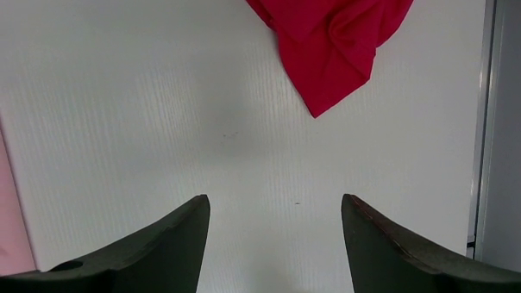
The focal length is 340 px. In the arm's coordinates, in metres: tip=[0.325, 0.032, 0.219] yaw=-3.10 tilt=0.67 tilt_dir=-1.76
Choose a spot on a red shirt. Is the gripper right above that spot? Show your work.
Red shirt: at (332, 11)
Where the gripper would land: (242, 134)
Offset right in the image ≈ 0.086 m
Offset up in the image ≈ 0.117 m
Image right, in the arm's axes = (cos(yaw), sin(yaw)) = (cos(-3.10), sin(-3.10)) = (-0.999, -0.042)
Image up, in the arm's axes = (-sin(yaw), cos(yaw)) = (0.042, -0.999)
Move = offset right × image right + offset up × image up = 0.086 × (-0.999, -0.042) + 0.117 × (0.042, -0.999) = (-0.081, -0.120) m
Goal = tip + move = (0.325, 0.032) + (-0.081, -0.120) = (0.244, -0.088) m
Distance to move = √((-0.081)² + (-0.120)²) = 0.145 m
Lined up (within 0.02 m)? 0.145 ≥ 0.02, so no
